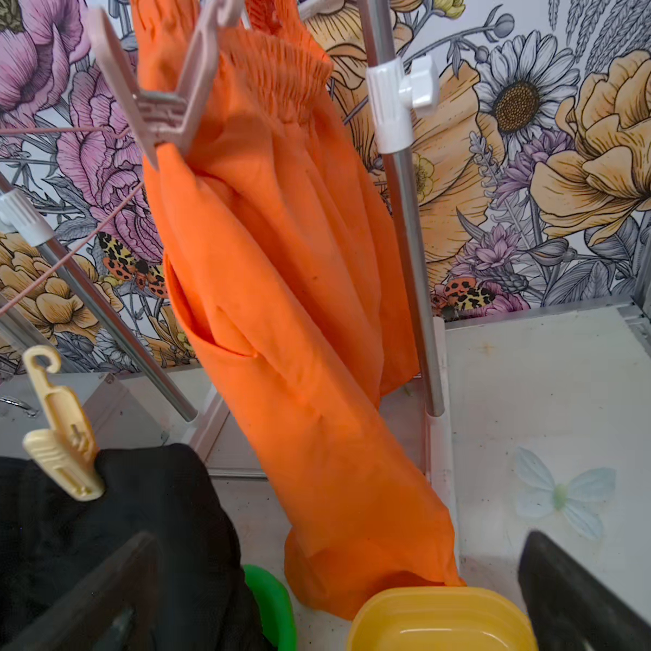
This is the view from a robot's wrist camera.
> For a person standing where the camera is and facing the same way, which hand, left or right, is nearer to the cream clothespin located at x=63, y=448?
left
> Is it true that the cream clothespin is anywhere but the right half of the image?
yes
